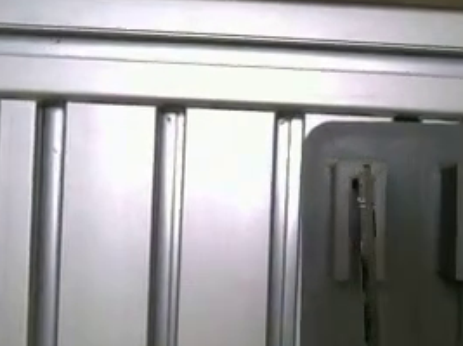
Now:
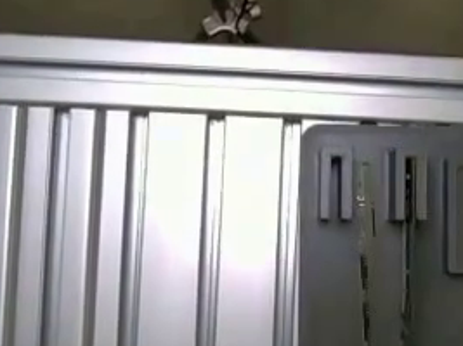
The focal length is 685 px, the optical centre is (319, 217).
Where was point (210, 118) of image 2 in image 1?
[163, 111]
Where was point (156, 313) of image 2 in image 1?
out of view
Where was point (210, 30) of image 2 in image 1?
out of view
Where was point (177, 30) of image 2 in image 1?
out of view
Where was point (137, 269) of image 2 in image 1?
[54, 344]
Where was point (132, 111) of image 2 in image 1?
[42, 101]
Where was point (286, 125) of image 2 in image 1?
[281, 122]
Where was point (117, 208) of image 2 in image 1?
[20, 252]
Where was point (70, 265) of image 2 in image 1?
out of view
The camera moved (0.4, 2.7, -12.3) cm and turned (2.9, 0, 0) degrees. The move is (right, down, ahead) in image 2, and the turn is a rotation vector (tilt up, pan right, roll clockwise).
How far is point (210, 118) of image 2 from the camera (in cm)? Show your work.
Same point in image 1: (163, 111)
Lens distortion: small
Without the rotation = (163, 111) rotated by (-2.9, 0, 0) degrees = (164, 146)
Parallax in x = 164 - 210 = -46 px
Pixels from centre = 164 - 319 = -155 px
Depth = (focal length * move right - pixels from centre * move ahead) / parallax = (685 * 0.4 - (-155) * (-12.3)) / (-46) = (274 - 1906.5) / (-46) = -1632.5 / (-46) = 35.5 cm
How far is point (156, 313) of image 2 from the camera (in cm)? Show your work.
Same point in image 1: out of view, so can't triangulate
Estimated depth ≈ 34.4 cm
